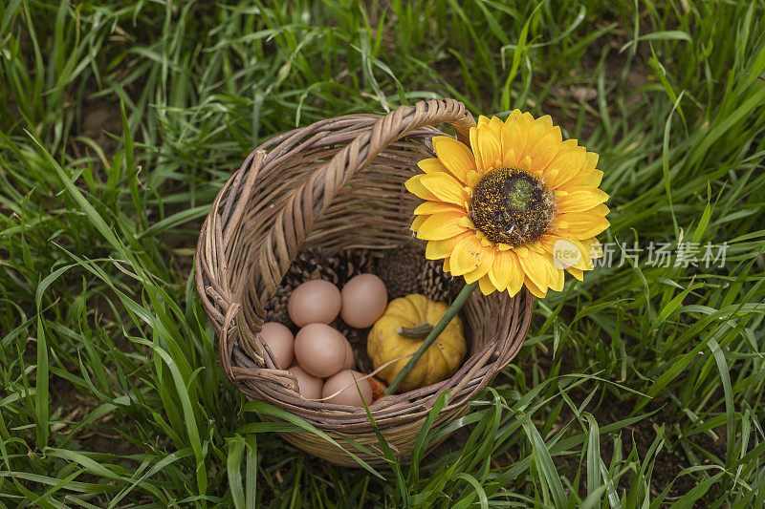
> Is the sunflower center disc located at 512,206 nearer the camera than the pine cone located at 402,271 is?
yep
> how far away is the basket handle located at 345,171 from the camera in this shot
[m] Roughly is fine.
0.77 metres
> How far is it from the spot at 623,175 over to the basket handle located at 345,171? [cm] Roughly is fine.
42 centimetres
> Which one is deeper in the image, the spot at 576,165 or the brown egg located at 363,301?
the brown egg located at 363,301
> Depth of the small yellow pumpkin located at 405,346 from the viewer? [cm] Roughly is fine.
92 centimetres
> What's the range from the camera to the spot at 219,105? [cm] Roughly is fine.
102 centimetres
